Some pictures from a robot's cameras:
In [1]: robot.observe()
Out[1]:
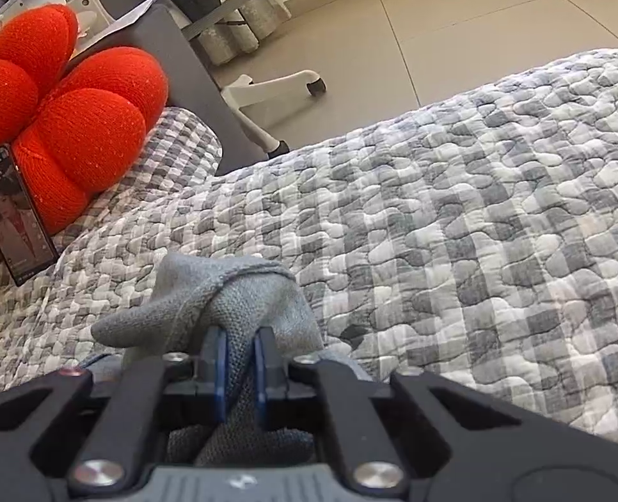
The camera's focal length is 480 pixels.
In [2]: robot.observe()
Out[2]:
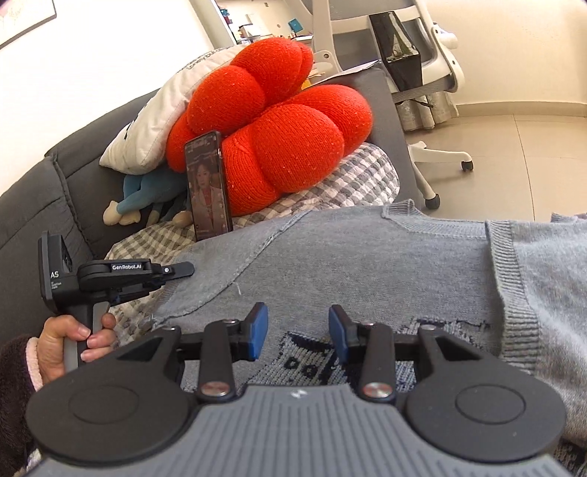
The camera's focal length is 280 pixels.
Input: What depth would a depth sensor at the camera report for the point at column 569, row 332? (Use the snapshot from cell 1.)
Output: 19.8 cm
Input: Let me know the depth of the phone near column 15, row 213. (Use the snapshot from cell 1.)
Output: 46.8 cm
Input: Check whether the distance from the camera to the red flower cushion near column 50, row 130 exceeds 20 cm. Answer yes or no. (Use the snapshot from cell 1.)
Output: yes
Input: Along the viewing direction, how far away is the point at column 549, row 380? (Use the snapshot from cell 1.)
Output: 18.7 cm
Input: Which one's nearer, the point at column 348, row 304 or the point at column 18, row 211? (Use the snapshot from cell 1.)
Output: the point at column 348, row 304
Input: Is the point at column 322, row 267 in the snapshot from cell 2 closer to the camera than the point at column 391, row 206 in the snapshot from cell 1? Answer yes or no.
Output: yes
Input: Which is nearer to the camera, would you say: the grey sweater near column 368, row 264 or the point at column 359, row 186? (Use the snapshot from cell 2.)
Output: the grey sweater near column 368, row 264
